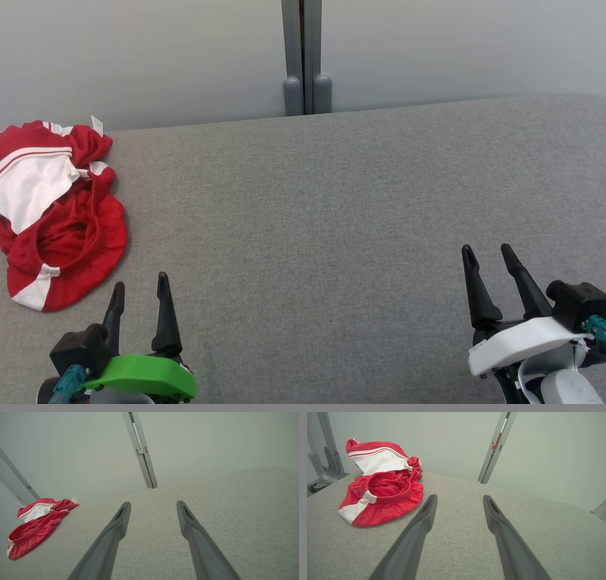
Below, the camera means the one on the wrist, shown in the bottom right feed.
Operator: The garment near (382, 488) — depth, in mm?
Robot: 243 mm
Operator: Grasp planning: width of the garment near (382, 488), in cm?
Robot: 10.5 cm
